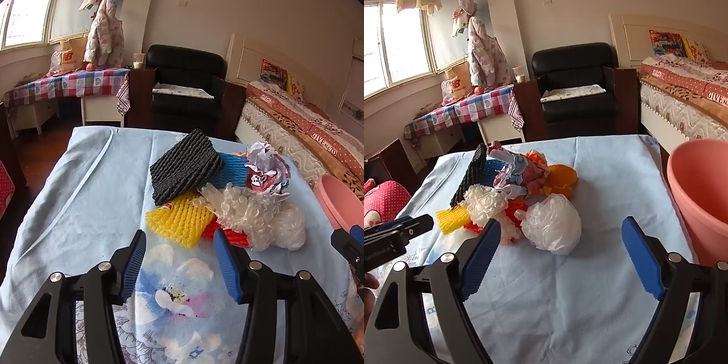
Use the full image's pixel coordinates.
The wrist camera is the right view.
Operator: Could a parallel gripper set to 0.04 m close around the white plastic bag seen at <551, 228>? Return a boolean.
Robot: False
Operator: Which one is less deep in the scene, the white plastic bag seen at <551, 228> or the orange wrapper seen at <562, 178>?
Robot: white plastic bag
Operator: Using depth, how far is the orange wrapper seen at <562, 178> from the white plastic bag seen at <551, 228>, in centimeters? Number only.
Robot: 9.9
